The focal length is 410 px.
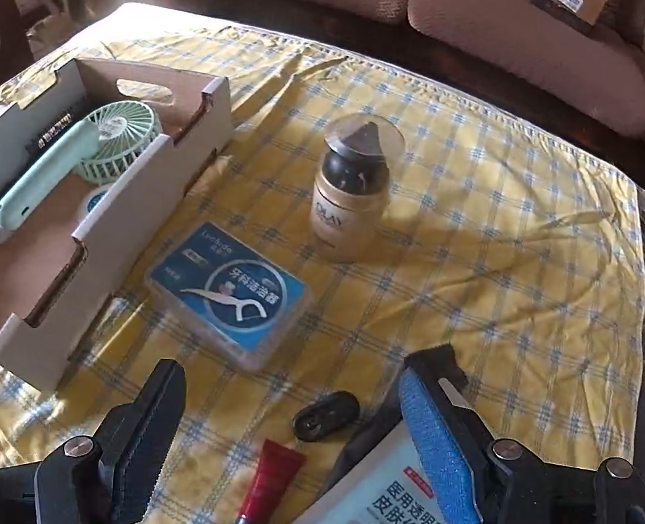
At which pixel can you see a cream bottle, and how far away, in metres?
(353, 197), 0.235 metres

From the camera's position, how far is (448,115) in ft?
1.33

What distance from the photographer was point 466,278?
0.945ft

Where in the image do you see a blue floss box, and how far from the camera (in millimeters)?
[230, 293], 227 millimeters

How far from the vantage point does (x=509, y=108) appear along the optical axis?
858 millimetres

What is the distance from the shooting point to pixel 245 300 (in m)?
0.23

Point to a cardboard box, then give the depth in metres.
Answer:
[50,350], 0.189 metres

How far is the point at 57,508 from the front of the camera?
0.166 feet

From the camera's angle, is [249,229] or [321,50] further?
[321,50]

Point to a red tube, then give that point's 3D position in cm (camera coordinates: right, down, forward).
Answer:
(270, 487), at (-2.5, 11.8, 19.0)

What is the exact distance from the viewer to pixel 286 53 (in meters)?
0.44

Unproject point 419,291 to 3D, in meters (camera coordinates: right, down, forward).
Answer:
(0.067, 0.020, 0.277)

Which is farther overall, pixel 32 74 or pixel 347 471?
pixel 32 74

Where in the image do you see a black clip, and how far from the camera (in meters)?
[327, 415], 0.216 meters

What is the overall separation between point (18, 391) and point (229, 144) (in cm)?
25.5

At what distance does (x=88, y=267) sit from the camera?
204mm

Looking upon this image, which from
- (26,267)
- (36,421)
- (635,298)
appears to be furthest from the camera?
(635,298)

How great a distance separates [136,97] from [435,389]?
1.173ft

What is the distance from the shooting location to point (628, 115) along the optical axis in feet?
2.25

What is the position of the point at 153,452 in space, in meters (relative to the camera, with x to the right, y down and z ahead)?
(-0.039, 0.045, 0.082)

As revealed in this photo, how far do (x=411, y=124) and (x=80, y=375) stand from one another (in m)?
0.36

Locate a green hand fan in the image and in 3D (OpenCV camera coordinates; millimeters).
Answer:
(70,157), at (-182, -77, 251)

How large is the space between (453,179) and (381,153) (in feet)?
0.52
